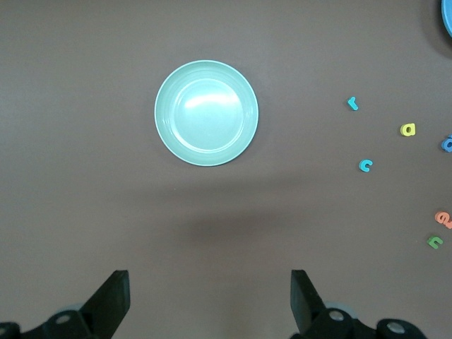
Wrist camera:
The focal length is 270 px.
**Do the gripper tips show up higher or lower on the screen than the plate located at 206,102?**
lower

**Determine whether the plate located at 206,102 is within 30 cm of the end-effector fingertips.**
no

